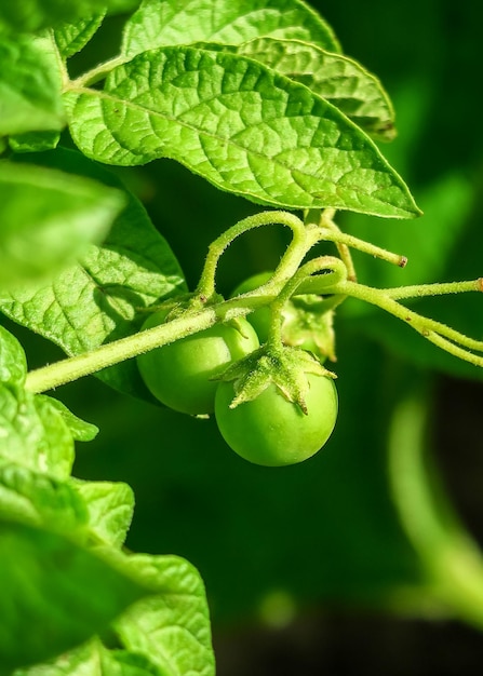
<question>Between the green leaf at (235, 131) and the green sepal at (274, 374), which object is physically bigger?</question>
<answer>green leaf</answer>
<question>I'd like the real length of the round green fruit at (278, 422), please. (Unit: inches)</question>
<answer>0.7</answer>
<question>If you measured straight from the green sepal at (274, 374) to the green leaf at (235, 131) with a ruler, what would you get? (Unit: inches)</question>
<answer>1.6</answer>
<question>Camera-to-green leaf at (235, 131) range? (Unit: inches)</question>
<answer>9.8</answer>
